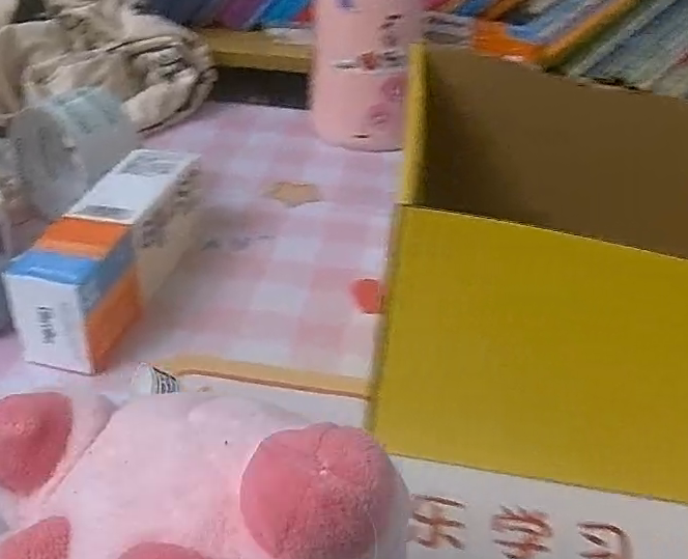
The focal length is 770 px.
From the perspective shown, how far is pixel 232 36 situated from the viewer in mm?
698

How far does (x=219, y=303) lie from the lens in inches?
16.24

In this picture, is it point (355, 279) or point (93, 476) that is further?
point (355, 279)

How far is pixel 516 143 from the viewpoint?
464mm

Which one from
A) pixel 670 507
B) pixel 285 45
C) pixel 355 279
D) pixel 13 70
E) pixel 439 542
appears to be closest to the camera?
pixel 439 542

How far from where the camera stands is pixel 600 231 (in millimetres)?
487

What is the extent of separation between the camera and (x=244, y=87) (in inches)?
28.00

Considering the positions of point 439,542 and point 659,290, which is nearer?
point 659,290

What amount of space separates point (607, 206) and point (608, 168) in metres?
0.027

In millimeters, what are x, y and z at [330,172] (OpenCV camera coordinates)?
(-9, -77, 556)

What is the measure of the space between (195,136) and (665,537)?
444mm

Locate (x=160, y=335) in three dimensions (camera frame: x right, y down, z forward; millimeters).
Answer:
(-93, 28, 385)

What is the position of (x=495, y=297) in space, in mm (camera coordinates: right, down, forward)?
(55, 5, 279)

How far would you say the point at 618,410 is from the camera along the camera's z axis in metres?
0.298

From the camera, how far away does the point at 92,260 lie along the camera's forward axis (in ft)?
1.122

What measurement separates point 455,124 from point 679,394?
0.753 feet

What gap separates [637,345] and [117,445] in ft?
0.727

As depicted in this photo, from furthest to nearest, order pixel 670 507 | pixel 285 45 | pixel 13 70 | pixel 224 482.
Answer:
pixel 285 45, pixel 13 70, pixel 670 507, pixel 224 482

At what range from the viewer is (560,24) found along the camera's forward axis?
672 millimetres

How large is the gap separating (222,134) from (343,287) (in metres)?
0.225

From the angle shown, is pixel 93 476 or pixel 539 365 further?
pixel 539 365

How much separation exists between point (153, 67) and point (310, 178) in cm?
17.7

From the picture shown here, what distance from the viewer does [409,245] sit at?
273 mm
